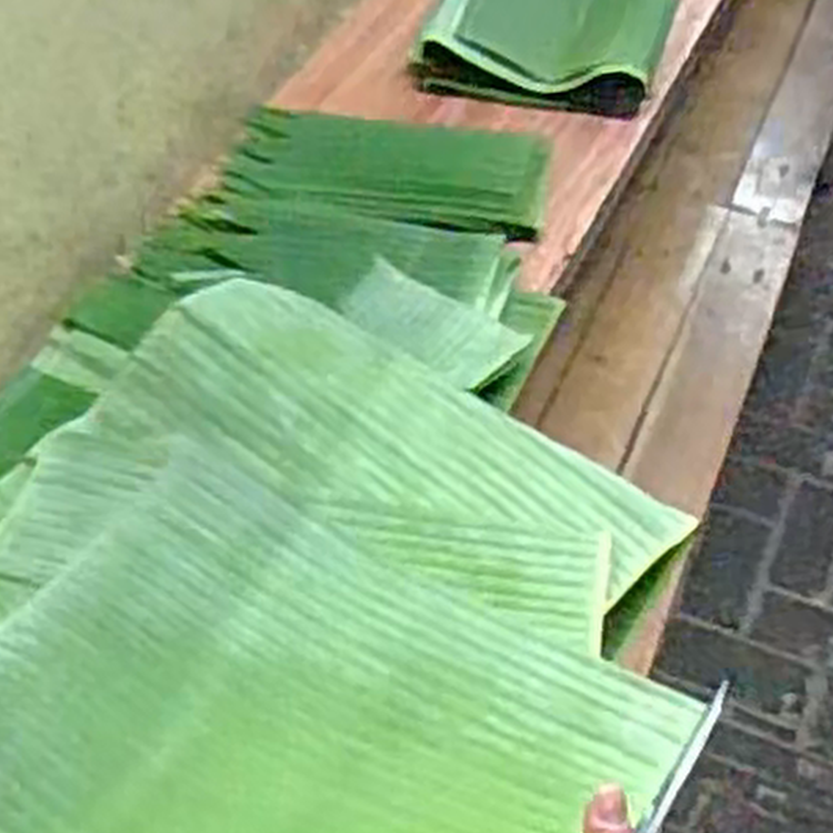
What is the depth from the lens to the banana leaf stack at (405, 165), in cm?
99.2
